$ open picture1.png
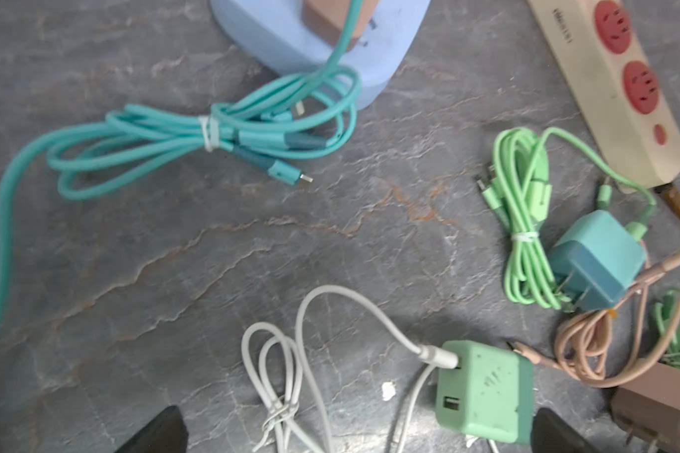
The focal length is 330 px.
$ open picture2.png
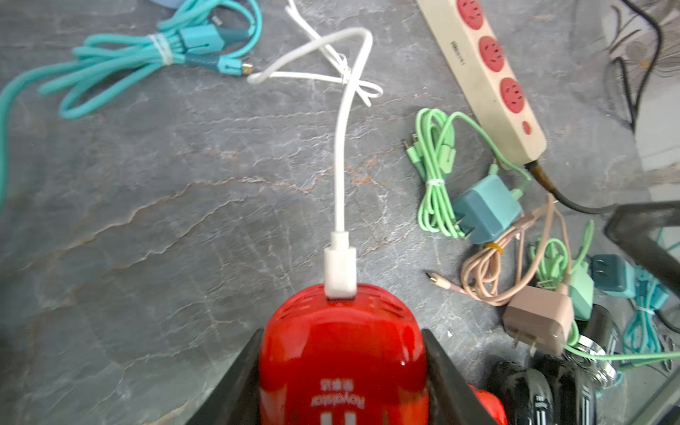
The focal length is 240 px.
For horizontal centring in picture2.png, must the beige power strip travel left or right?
left
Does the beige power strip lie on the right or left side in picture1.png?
right
